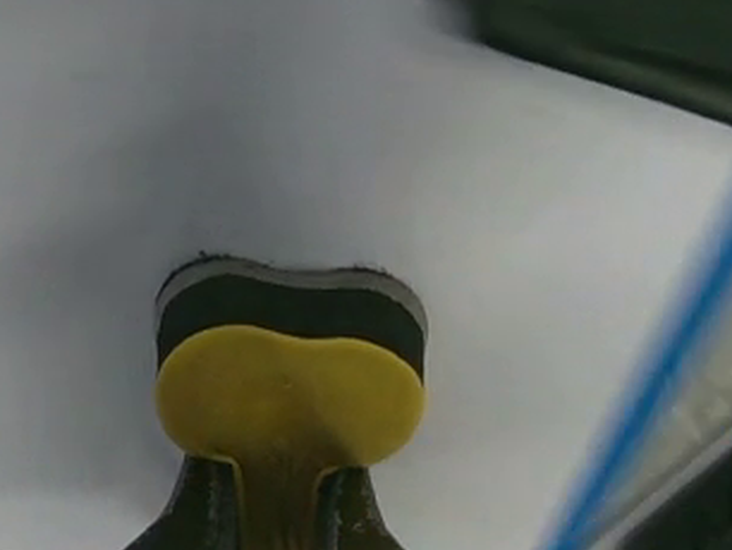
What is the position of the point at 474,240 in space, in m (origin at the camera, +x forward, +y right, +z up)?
(0.135, 0.015, 0.005)

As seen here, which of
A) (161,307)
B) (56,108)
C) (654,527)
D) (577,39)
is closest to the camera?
(577,39)

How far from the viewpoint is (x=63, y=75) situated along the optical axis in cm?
11.0

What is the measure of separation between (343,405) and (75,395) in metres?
0.045

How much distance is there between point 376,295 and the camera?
0.440 feet

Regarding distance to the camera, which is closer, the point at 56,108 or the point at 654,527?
the point at 56,108

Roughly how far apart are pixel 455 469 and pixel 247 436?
0.044m

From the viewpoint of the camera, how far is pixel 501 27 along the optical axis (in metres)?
0.089

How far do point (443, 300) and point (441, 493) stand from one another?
0.038m

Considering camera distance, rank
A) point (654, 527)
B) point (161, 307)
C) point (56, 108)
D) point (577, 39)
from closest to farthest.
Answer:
point (577, 39), point (56, 108), point (161, 307), point (654, 527)

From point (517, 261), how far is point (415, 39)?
42mm

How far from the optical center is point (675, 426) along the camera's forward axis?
1.658ft

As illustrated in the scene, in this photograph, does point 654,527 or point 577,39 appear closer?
point 577,39

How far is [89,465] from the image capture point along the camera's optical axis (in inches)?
6.03

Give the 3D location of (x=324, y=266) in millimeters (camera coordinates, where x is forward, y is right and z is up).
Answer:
(137, -6, 1)

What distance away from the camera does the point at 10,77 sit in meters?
0.108

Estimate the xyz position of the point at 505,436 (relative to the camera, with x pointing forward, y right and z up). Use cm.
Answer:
(15.6, 2.3, -2.7)

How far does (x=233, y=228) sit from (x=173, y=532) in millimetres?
47

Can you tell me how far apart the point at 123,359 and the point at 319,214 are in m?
0.039

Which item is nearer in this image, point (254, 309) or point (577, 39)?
point (577, 39)

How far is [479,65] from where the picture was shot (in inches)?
4.33

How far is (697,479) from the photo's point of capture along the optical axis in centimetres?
52.4

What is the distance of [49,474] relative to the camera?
15.3 cm
